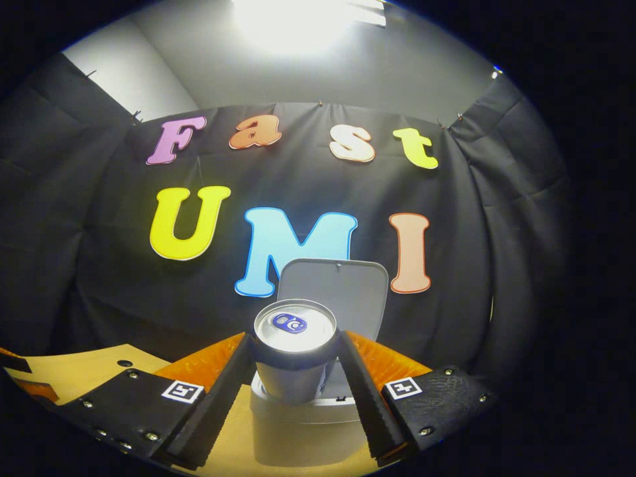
In the real scene, the spot at (328,132) and the spot at (165,169) are separated by 0.659 meters, point to point.
From where the picture was taken, the spot at (165,169) is about 0.615 meters away.
Taking the spot at (379,248) as the reference, the spot at (267,122) is farther away by 0.111 meters.
Of the spot at (330,130) and the spot at (177,175), the more remote from the camera is the spot at (330,130).
Taking depth into account, the spot at (177,175) and the spot at (379,248) are 0.756 meters apart.
Measured in 3D, the distance from the spot at (267,122) to the spot at (477,242) is 0.996 meters.
The image puts the spot at (328,132) at a depth of 0.744 meters.
